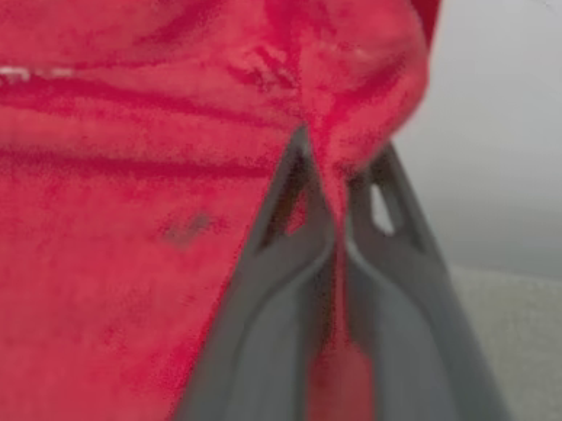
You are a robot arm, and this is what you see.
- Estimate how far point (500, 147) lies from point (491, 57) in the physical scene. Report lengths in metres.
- Around 0.076 metres, point to point.
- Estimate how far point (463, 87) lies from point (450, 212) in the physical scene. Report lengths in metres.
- Around 0.119 metres, point to point.
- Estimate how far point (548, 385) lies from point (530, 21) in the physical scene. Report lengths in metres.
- Around 0.197 metres, point to point.
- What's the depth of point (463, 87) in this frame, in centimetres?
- That's 43.0 centimetres.
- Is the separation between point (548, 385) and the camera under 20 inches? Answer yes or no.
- yes
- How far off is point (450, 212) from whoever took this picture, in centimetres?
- Depth: 51.9 centimetres.
